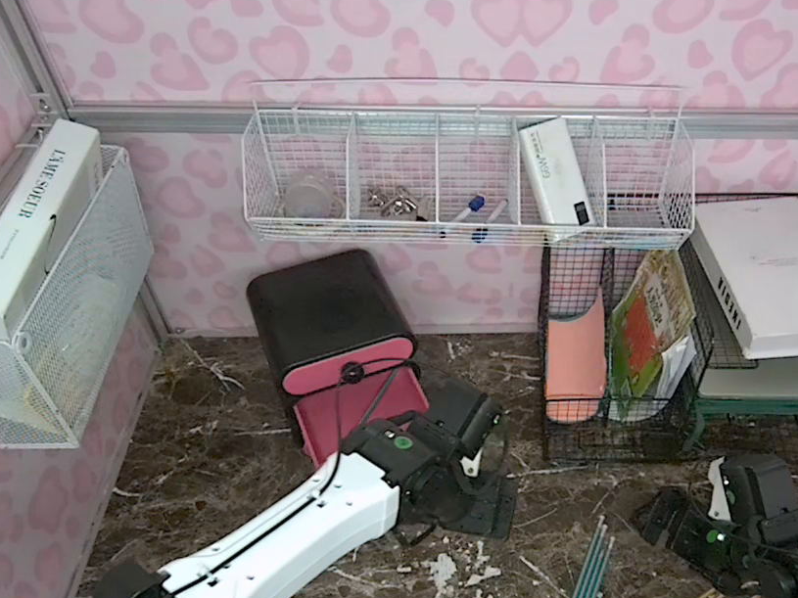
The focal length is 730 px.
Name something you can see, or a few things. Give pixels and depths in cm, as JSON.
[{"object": "white book in side basket", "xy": [17, 260], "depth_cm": 69.4}, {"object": "white box in basket", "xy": [559, 183], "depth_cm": 93.5}, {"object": "green red booklet", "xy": [655, 326], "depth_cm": 103.4}, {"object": "black wire file rack", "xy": [627, 346], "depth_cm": 111.0}, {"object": "pink folder", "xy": [576, 350], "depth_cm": 119.6}, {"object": "white side wire basket", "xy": [40, 388], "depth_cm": 73.8}]
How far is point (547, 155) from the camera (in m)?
0.93
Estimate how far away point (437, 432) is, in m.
0.66
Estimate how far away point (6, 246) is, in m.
0.70
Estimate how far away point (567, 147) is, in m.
0.94
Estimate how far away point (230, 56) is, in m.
0.93
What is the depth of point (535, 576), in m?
0.95
